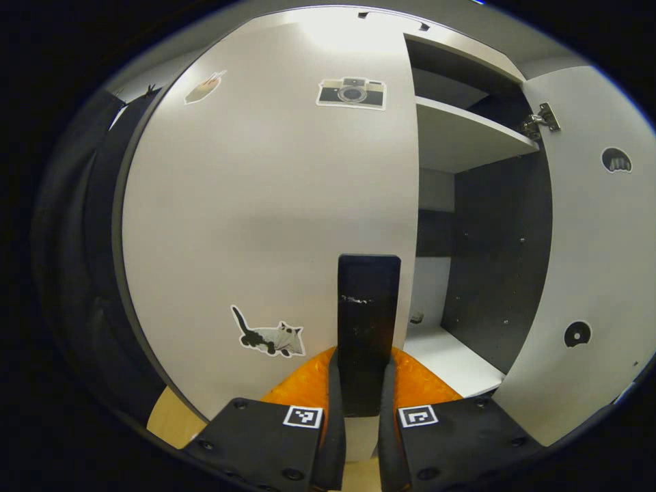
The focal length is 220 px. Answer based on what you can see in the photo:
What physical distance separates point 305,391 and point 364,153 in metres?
0.159

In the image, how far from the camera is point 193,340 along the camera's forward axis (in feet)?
0.465

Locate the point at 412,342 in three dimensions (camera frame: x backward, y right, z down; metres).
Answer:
(-0.458, 0.200, 0.269)

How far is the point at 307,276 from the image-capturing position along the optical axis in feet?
0.452

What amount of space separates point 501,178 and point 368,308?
393 mm

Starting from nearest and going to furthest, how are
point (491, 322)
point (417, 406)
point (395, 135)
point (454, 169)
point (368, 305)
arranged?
point (417, 406), point (368, 305), point (395, 135), point (491, 322), point (454, 169)

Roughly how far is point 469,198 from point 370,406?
479mm

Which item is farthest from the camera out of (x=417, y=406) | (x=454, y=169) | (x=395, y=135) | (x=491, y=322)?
(x=454, y=169)

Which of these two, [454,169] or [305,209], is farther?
[454,169]

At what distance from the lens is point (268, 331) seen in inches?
5.61

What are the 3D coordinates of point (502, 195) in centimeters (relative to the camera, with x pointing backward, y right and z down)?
(-29.2, 31.1, -10.9)

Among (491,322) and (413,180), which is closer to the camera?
(413,180)

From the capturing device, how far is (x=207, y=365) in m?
0.146

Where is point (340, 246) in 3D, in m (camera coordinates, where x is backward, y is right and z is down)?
(-0.136, 0.008, 0.000)

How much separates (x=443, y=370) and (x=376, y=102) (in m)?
0.482

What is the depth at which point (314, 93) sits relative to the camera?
12.4 centimetres

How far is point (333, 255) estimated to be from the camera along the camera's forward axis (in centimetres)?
13.7

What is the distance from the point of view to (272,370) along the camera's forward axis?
0.148 metres

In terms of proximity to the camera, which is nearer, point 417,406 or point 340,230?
point 417,406

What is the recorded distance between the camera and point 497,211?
0.310 metres

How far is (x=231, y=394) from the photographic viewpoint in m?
0.152

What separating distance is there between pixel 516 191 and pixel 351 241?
1.108 ft

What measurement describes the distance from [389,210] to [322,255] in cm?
5.4
